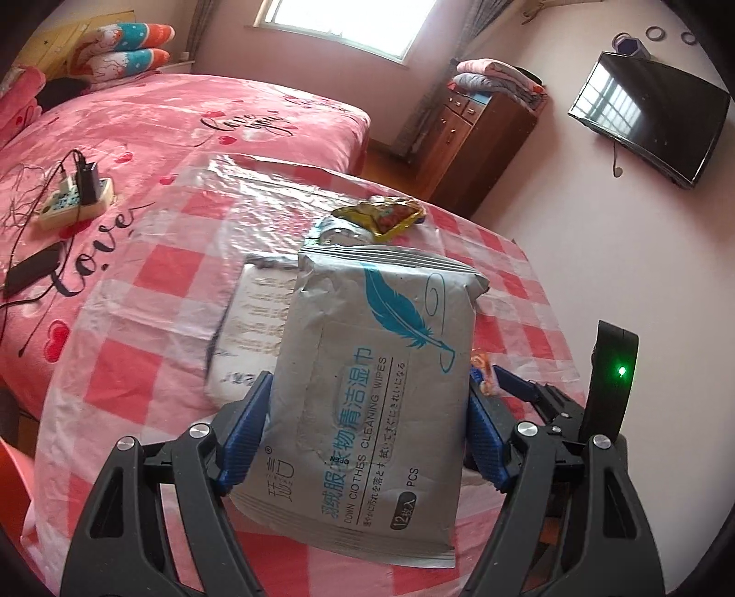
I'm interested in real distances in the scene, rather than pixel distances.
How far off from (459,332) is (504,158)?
1.639 m

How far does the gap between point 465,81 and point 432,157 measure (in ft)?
1.968

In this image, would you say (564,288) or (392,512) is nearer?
(392,512)

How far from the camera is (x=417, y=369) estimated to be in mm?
97

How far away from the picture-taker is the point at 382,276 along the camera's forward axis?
112 mm

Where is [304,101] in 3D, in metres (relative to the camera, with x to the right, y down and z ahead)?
(-0.283, -0.956, 1.095)

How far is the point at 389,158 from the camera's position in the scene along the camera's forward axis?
2259 mm

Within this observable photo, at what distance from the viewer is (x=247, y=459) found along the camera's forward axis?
0.250ft

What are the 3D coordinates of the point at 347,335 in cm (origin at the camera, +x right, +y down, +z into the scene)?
(-0.6, 1.3, 10.4)

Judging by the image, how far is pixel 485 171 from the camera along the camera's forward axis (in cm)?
138.6

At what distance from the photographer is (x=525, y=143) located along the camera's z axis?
1195 mm

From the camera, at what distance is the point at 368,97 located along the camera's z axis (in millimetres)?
1998

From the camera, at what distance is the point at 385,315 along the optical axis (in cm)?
10.6

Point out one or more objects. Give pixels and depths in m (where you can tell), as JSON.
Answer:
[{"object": "wooden cabinet", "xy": [472, 137], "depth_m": 1.250}, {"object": "power strip", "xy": [76, 198]}, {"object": "pink bed", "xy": [160, 128], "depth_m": 0.529}, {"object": "checked table", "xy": [152, 276], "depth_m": 0.197}]

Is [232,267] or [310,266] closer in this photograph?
[310,266]

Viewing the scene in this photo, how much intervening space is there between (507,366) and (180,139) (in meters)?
0.830

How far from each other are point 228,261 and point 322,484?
0.712ft

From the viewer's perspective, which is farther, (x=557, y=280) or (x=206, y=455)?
(x=557, y=280)
